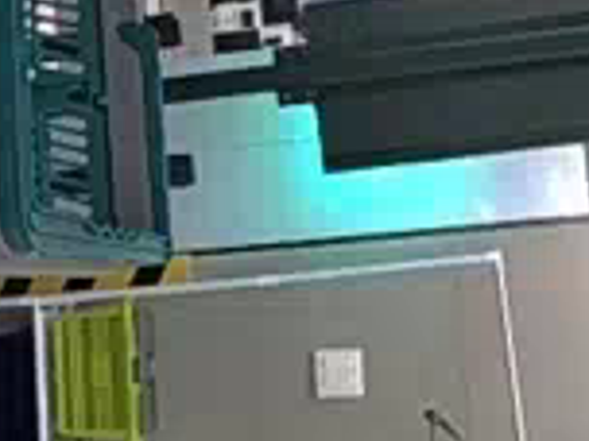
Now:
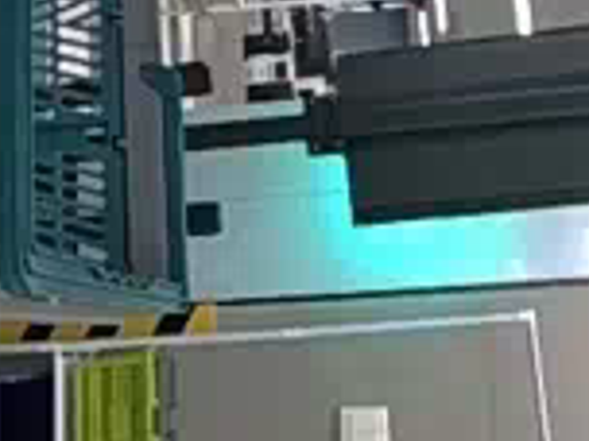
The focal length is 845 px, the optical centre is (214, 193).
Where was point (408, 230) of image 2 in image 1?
[377, 176]
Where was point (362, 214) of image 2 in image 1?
[333, 162]
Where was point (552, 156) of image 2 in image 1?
[516, 101]
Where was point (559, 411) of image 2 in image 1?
[525, 347]
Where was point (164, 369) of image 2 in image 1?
[142, 319]
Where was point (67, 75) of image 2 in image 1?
[46, 35]
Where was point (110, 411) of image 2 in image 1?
[90, 362]
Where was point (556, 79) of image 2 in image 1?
[525, 24]
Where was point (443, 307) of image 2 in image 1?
[413, 250]
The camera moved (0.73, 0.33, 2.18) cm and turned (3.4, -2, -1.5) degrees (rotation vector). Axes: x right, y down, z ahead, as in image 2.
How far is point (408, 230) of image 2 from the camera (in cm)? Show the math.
Same point in image 1: (377, 176)
Lens distortion: small
With the camera's turn undone = (377, 176) rotated by (-3.4, 2, 1.5) degrees = (408, 231)
Disparity in y = 231 - 230 = 1 px, too small to triangulate
Depth ≈ 228.4 cm
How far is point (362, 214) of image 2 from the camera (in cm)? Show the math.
Same point in image 1: (333, 162)
Lens distortion: small
With the camera's turn undone = (333, 162) rotated by (-3.4, 2, 1.5) degrees = (363, 216)
Disparity in y = 216 - 214 = 2 px, too small to triangulate
Depth ≈ 165.1 cm
